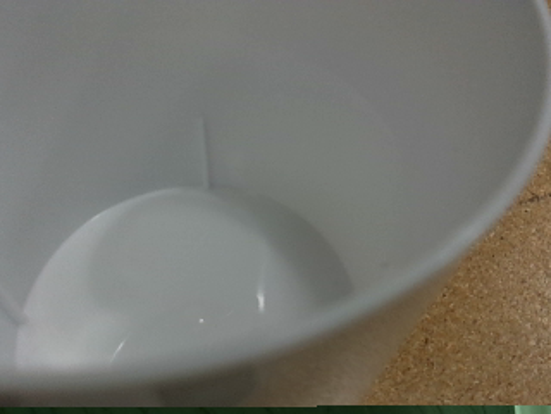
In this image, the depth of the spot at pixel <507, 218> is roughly 22.2 cm.
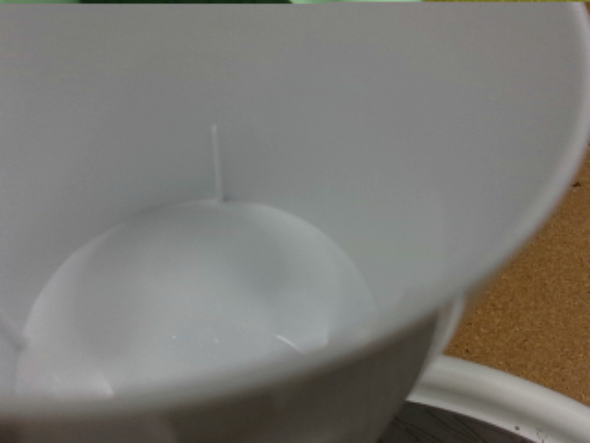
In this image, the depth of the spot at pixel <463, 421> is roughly 18.8 cm.
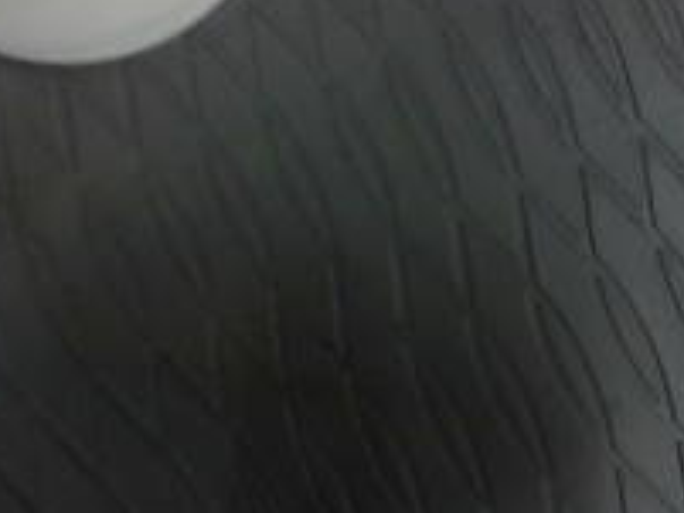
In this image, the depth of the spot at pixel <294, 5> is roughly 16.0 cm.
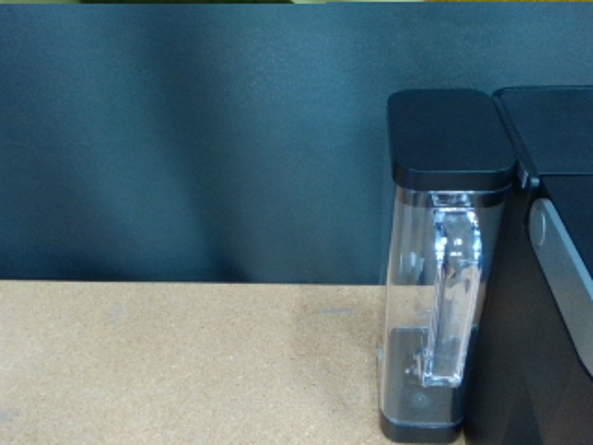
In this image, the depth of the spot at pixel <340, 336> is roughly 64.2 cm.
